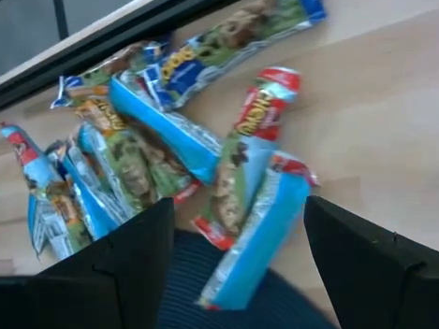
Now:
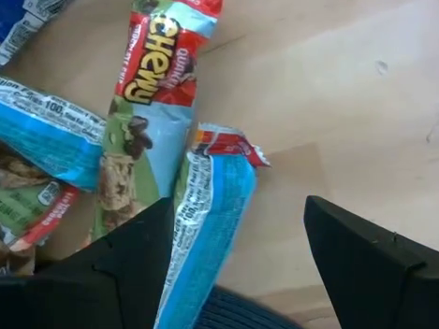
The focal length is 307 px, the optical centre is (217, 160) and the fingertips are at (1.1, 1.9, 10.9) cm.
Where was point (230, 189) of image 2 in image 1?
[289, 195]
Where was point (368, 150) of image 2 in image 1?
[397, 187]
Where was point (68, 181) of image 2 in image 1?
[196, 176]
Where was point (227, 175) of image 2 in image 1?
[289, 185]
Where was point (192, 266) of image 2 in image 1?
[256, 243]
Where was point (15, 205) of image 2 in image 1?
[167, 182]
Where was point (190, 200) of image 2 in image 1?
[264, 199]
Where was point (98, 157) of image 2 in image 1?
[216, 163]
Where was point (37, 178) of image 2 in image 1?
[180, 171]
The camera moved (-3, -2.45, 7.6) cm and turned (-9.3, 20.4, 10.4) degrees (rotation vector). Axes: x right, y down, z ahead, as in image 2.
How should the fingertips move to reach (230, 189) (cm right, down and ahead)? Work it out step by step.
In image 1: (289, 195)
Lens distortion: small
Corrected for the turn = (289, 195) rotated by (9.3, -20.4, -10.4) degrees = (179, 141)
Parallax in x = 179 - 230 = -51 px
Pixels from centre = 179 - 217 = -38 px
Depth = (focal length * move right - pixels from centre * move ahead) / parallax = (307 * (-3) - (-38) * 7.6) / (-51) = (-921 - (-288.8)) / (-51) = -632.2 / (-51) = 12.4 cm
Right of the camera = (x - centre x) * depth / focal length = (230 - 217) * 12.4 / 307 = 0.5 cm
Down from the camera = (y - centre y) * depth / focal length = (189 - 160) * 12.4 / 307 = 1.2 cm
Offset = (right, down, depth) - fingertips = (0.5, 1.2, 12.4) - (1.1, 1.9, 10.9) = (-0.6, -0.7, 1.5) cm
Between the fingers? no
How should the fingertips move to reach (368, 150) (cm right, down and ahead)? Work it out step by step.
In image 1: (397, 187)
Lens distortion: small
Corrected for the turn = (397, 187) rotated by (9.3, -20.4, -10.4) degrees = (269, 117)
Parallax in x = 269 - 368 = -99 px
Pixels from centre = 269 - 217 = 52 px
Depth = (focal length * move right - pixels from centre * move ahead) / parallax = (307 * (-3) - 52 * 7.6) / (-99) = (-921 - 395.2) / (-99) = -1316.2 / (-99) = 13.3 cm
Right of the camera = (x - centre x) * depth / focal length = (368 - 217) * 13.3 / 307 = 6.5 cm
Down from the camera = (y - centre y) * depth / focal length = (150 - 160) * 13.3 / 307 = -0.4 cm
Offset = (right, down, depth) - fingertips = (6.5, -0.4, 13.3) - (1.1, 1.9, 10.9) = (5.4, -2.3, 2.4) cm
Between the fingers? no
